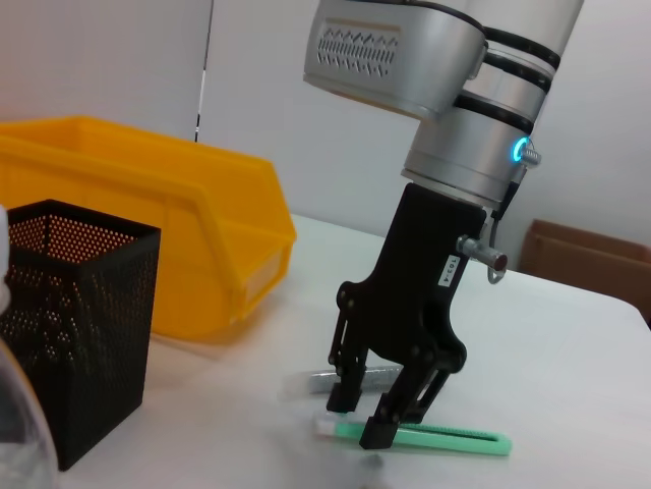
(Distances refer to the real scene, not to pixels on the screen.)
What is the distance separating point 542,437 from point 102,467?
27.8 cm

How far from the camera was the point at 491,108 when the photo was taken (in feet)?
0.938

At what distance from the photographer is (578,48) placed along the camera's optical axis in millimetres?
2388

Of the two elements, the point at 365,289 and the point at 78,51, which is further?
the point at 78,51

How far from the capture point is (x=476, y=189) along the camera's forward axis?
0.295m

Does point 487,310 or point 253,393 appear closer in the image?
point 253,393

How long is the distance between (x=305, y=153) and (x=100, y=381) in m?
0.543

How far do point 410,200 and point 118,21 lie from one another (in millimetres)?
436

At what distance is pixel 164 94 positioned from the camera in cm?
73.2

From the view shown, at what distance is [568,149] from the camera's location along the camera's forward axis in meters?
2.512

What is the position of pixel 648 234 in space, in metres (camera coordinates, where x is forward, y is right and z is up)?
(2.547, 1.341, 0.051)

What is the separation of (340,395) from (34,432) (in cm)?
24.4

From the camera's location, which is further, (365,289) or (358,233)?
(358,233)

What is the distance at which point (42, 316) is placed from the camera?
11.15 inches

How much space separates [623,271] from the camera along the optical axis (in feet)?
7.486

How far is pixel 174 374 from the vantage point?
0.403 m

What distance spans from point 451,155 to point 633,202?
8.321 feet

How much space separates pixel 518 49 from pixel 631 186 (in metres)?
2.519

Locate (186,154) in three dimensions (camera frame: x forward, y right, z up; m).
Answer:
(0.531, -0.113, 0.080)

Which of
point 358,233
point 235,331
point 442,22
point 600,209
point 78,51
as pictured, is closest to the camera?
point 442,22

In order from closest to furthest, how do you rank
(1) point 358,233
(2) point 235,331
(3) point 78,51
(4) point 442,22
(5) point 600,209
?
(4) point 442,22
(2) point 235,331
(3) point 78,51
(1) point 358,233
(5) point 600,209

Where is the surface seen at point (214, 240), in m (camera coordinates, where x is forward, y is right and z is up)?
(0.402, -0.068, 0.004)

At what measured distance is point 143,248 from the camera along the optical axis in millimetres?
317
